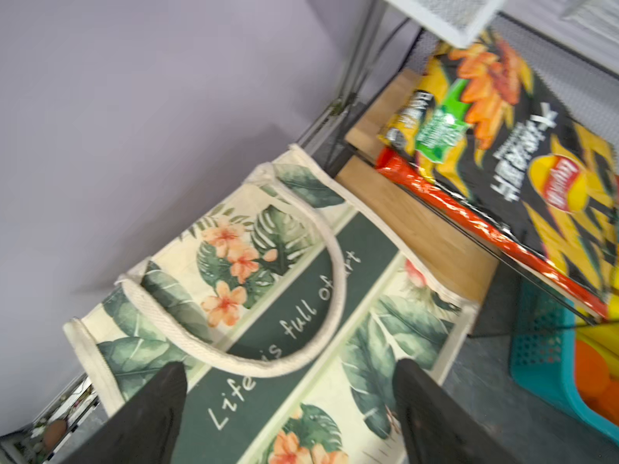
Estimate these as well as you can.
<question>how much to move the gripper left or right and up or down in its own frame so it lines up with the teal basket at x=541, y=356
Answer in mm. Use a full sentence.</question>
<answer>To line the gripper up with the teal basket at x=541, y=356 in its own frame, it should move 317 mm right and 185 mm down.</answer>
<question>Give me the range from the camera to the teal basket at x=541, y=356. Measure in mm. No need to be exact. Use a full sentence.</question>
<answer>The depth at the teal basket at x=541, y=356 is 318 mm.</answer>
